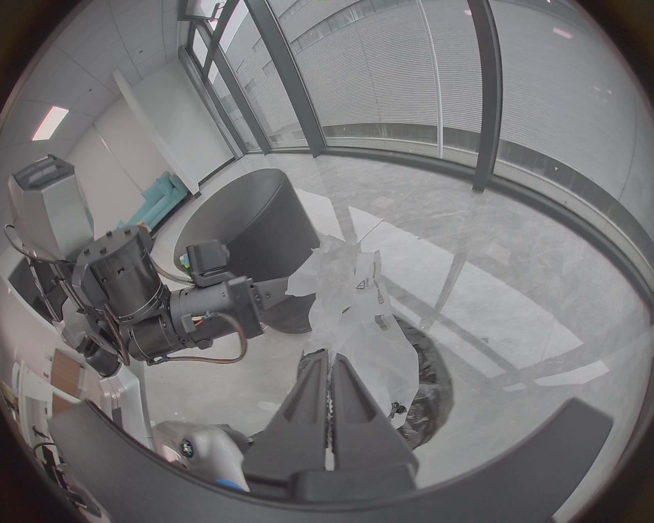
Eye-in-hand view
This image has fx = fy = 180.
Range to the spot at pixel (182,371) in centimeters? 63 cm
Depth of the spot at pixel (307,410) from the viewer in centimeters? 5 cm
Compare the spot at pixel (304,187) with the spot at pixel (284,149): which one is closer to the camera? the spot at pixel (304,187)
